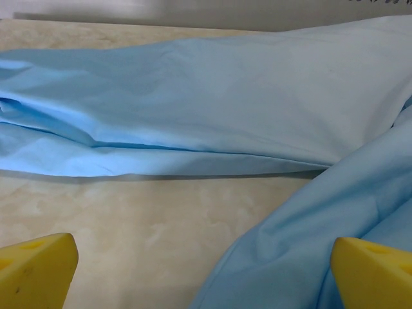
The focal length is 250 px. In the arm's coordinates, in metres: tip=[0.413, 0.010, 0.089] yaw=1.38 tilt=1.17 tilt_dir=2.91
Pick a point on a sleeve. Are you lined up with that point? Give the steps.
Sleeve: pixel (193, 109)
Going straight down, the gripper lands at: (191, 296)
Offset right in the image ≈ -0.005 m
Offset up in the image ≈ 0.138 m
Image right, in the arm's axes = (cos(yaw), sin(yaw)) = (cos(1.38), sin(1.38)) = (0.190, 0.982)
Image up, in the arm's axes = (-sin(yaw), cos(yaw)) = (-0.982, 0.190)
Move = offset right × image right + offset up × image up = -0.005 × (0.190, 0.982) + 0.138 × (-0.982, 0.190) = (-0.136, 0.021) m
Target = tip + move = (0.413, 0.010) + (-0.136, 0.021) = (0.277, 0.031) m
Distance to move = √((-0.136)² + 0.021²) = 0.138 m
Lined up (within 0.02 m)? 0.138 ≥ 0.02, so no
